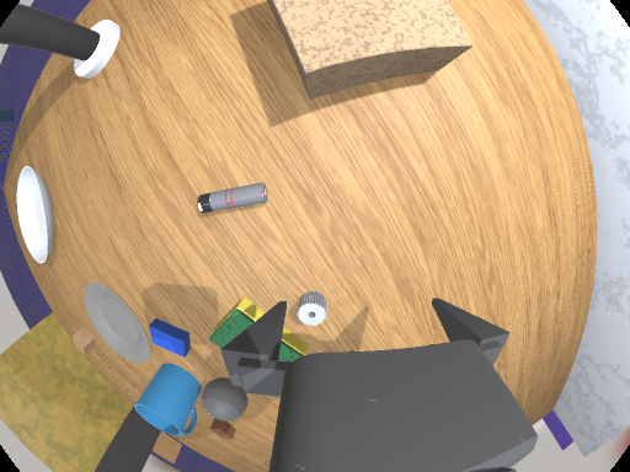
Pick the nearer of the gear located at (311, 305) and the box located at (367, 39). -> The box.
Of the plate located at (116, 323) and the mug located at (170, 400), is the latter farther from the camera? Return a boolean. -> False
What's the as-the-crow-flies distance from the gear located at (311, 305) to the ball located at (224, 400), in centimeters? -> Roughly 18.6 centimetres.
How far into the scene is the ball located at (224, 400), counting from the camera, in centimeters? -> Roughly 23.6 centimetres.
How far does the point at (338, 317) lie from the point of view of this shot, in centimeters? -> Roughly 25.0 centimetres.
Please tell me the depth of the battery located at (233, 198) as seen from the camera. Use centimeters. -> Roughly 19.6 centimetres.
